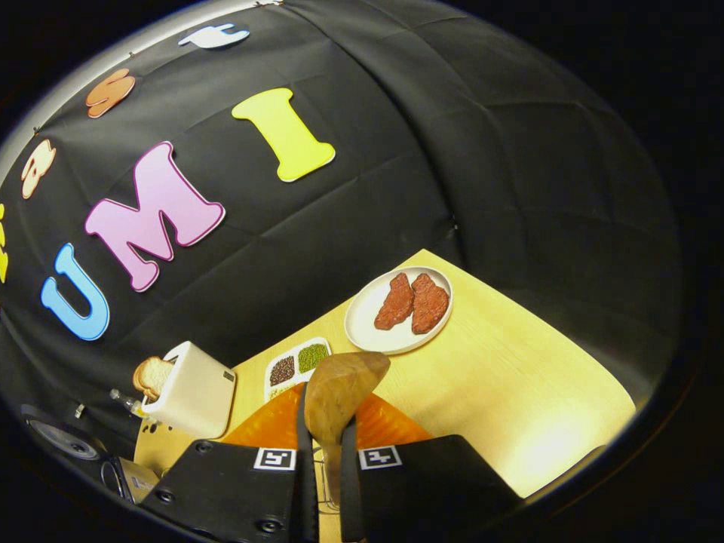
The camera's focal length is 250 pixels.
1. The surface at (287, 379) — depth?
39.1 cm.
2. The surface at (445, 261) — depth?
49.4 cm.
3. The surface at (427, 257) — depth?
54.0 cm.
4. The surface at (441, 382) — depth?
27.8 cm.
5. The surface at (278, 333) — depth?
64.0 cm.
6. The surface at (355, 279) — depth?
68.8 cm.
